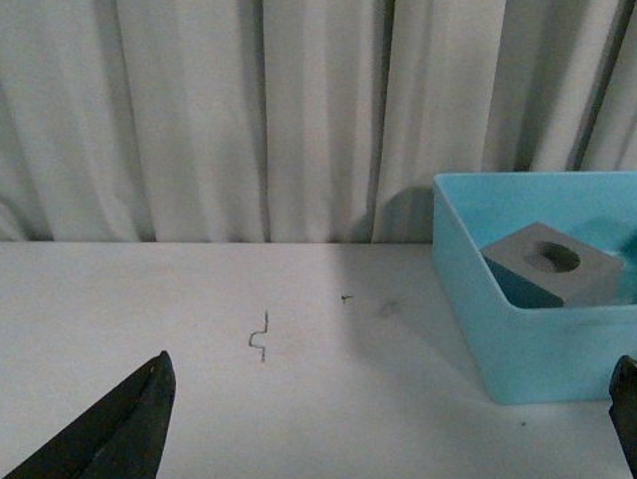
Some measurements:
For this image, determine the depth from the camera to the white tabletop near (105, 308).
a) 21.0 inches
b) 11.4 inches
a
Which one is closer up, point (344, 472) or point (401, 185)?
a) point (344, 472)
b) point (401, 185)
a
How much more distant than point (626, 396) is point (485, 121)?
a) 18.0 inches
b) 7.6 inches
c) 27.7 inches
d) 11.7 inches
a
